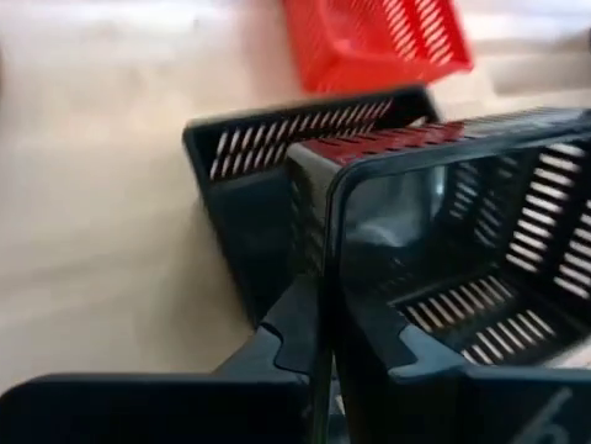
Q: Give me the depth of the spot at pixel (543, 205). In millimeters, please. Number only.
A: 176
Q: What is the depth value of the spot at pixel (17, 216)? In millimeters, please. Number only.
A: 197
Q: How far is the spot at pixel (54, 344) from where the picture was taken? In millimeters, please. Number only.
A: 188
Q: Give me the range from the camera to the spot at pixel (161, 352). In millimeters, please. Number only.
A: 208
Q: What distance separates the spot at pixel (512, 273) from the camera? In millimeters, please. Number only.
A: 187
